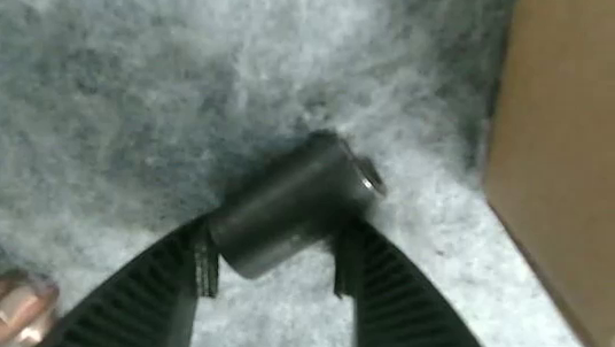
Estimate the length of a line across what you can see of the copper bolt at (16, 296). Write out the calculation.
Real size ≈ 1.9 cm
Opposite edges: (16, 270), (16, 345)
Size in pixels = 345 - 270 = 75 px
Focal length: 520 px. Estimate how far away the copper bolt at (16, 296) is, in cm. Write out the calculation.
Distance from the camera = focal length × real size / size in pixels = 520 × 1.9 / 75 = 13.2 cm
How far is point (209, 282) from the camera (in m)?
0.115
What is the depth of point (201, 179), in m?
0.128
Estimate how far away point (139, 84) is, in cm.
11.6
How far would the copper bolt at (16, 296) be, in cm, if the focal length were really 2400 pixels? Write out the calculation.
Distance from the camera = focal length × real size / size in pixels = 2400 × 1.9 / 75 = 60.8 cm
